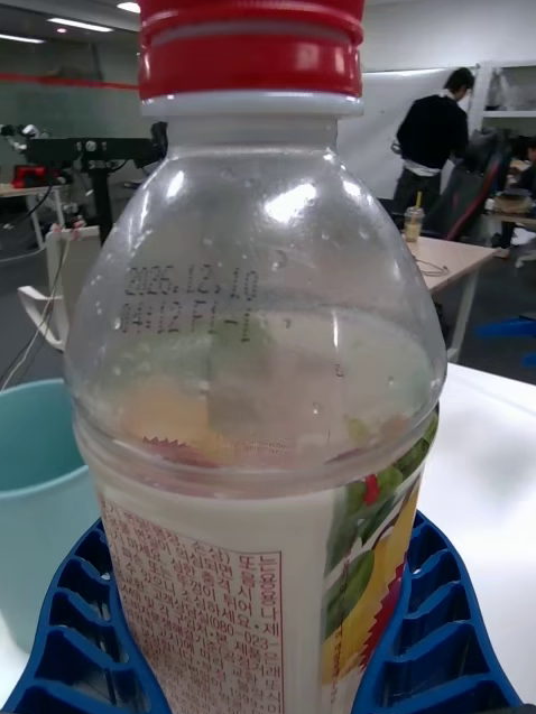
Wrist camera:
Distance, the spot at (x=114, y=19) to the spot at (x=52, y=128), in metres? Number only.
1.854

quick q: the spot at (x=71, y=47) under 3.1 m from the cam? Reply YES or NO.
NO.

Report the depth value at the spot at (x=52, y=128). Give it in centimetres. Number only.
661.5

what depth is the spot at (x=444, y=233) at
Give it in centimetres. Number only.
278.5

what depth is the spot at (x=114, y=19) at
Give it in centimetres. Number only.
651.6

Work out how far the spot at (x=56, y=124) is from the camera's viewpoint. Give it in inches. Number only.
262.3

